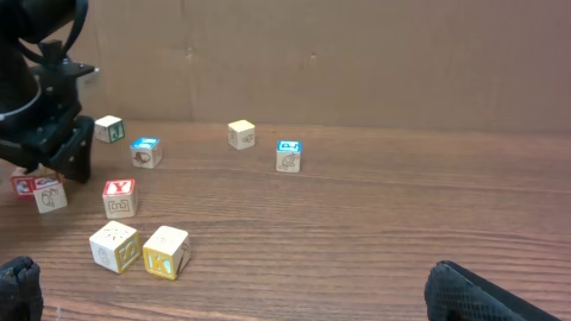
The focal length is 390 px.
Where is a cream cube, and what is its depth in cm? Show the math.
Position in the image: (115, 240)
Endpoints: (98, 263), (133, 228)
Apparent size = sqrt((133 - 98)^2 + (263 - 228)^2) = 49 px
Real size: about 4.3 cm
Distance = focal length * real size / apparent size = 390 * 4.3 / 49 = 34.2 cm
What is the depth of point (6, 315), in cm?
7.9
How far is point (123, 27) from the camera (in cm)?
60.1
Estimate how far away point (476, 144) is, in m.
0.55
